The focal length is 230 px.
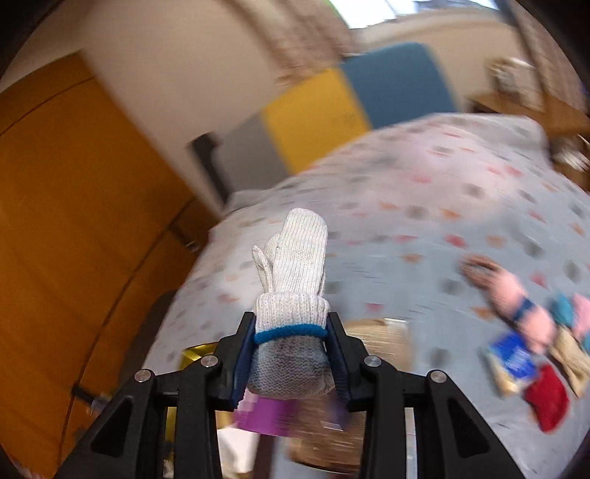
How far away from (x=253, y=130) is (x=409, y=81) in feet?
2.298

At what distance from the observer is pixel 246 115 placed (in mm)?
1058

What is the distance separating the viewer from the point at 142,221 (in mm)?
1156

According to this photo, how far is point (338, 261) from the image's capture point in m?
0.477

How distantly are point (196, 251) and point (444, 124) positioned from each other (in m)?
1.528

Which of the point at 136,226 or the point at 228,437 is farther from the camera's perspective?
the point at 136,226

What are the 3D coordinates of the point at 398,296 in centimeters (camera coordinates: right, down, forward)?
(17.9, 6.3, 33.8)

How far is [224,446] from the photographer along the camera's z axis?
0.280 m

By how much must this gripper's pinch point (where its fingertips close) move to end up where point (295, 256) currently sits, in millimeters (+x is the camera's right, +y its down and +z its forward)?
(2, -37, 5)

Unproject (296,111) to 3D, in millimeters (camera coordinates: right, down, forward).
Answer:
(28, -598, 786)

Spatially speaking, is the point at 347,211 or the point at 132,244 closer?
the point at 347,211

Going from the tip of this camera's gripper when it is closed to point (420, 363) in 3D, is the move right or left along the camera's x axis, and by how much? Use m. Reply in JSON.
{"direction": "right", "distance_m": 0.177}

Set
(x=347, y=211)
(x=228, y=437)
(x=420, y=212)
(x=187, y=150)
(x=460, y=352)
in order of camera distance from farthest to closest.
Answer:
(x=187, y=150), (x=347, y=211), (x=420, y=212), (x=228, y=437), (x=460, y=352)

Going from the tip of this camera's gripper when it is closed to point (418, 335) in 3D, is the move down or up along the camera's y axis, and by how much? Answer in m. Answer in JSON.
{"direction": "down", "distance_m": 0.076}

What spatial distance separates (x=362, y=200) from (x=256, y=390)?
1.873 ft

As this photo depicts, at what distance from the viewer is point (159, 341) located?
713 mm

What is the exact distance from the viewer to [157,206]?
1.265 metres

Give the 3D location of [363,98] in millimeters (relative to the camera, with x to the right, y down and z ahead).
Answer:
(272, -591, 658)

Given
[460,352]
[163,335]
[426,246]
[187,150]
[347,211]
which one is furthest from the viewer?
[187,150]

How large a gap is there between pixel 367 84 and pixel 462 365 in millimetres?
885

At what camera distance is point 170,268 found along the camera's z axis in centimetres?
126.9

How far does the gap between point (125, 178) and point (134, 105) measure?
590 mm

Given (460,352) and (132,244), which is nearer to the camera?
(460,352)

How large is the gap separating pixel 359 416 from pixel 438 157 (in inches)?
21.40

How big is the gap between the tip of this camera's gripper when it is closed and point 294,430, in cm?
15.5

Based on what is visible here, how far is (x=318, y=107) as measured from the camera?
0.745 metres

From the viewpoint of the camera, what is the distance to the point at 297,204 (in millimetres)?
733
